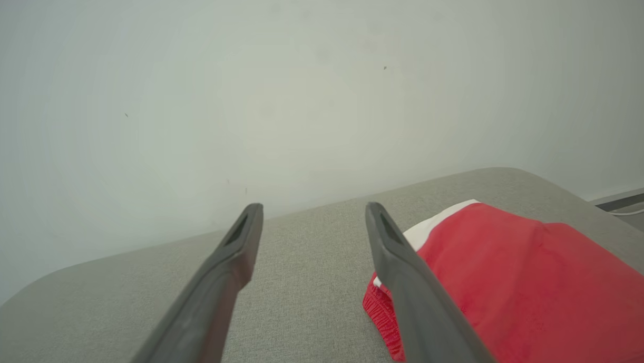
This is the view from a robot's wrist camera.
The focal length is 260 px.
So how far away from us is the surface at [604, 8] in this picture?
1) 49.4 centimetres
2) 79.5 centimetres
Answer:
1)
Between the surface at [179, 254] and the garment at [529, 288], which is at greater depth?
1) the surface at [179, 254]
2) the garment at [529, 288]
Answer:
1)
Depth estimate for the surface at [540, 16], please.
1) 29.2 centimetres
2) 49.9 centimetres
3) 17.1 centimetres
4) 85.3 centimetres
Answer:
2)
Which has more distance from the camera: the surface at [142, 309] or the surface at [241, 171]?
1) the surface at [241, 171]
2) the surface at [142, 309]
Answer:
1)
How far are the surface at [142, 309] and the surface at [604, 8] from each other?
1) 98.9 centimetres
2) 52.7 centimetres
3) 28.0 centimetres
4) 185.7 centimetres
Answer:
1)
